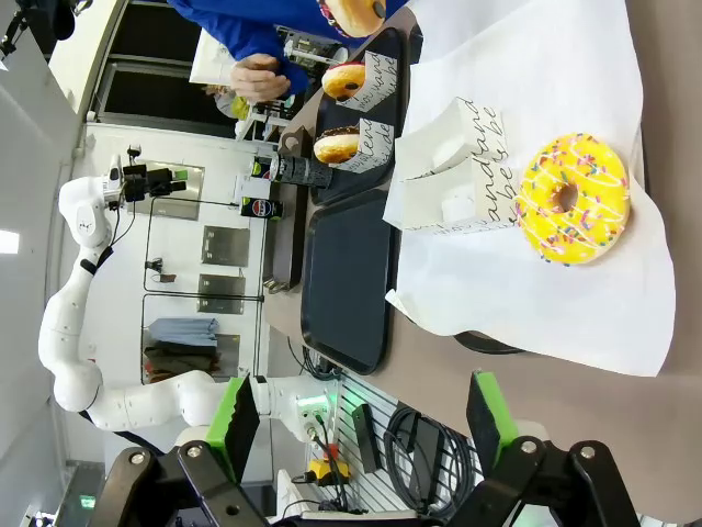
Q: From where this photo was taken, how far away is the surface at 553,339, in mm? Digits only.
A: 271
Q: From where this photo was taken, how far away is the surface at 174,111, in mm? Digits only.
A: 3699
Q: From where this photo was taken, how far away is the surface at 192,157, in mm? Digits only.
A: 3769
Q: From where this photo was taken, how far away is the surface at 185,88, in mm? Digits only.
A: 3724
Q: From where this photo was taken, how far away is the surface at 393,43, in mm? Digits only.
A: 545
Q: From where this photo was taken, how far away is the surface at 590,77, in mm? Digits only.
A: 244
